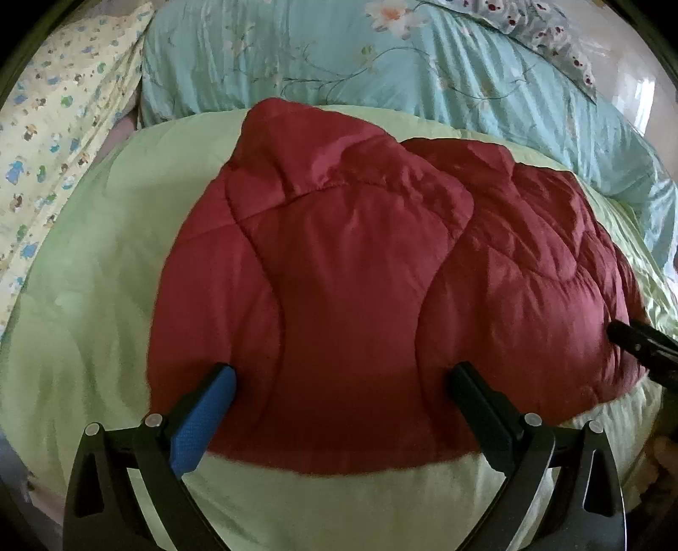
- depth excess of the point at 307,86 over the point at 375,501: 298 millimetres
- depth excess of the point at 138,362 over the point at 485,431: 95 millimetres
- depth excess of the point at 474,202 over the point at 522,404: 71 millimetres
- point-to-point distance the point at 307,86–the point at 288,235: 481 millimetres
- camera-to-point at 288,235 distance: 136 millimetres
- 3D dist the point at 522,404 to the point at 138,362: 272 millimetres
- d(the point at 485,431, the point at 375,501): 112 millimetres
